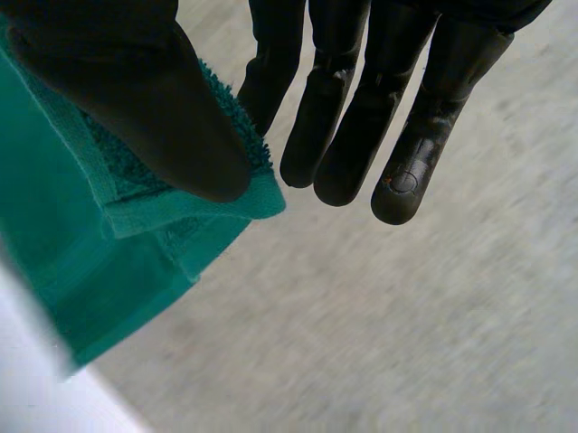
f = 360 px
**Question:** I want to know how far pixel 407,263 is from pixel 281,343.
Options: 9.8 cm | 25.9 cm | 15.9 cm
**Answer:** 25.9 cm

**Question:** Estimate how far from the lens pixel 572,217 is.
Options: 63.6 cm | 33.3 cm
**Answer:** 63.6 cm

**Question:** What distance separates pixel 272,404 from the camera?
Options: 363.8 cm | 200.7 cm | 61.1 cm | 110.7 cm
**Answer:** 61.1 cm

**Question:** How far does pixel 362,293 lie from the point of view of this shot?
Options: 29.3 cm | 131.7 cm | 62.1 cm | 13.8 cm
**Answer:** 62.1 cm

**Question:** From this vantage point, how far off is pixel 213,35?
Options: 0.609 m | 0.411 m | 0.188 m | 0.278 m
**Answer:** 0.609 m

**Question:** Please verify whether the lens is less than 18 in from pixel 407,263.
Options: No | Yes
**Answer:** No

